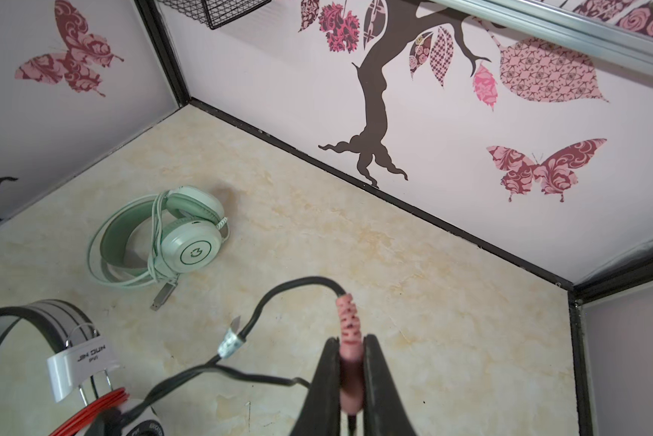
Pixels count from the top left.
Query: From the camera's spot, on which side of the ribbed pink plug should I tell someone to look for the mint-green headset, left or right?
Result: left
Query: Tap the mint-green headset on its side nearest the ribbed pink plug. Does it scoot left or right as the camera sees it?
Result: left
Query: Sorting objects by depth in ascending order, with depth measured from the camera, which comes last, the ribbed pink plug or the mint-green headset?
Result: the mint-green headset
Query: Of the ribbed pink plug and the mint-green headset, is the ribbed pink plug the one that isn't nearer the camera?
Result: no
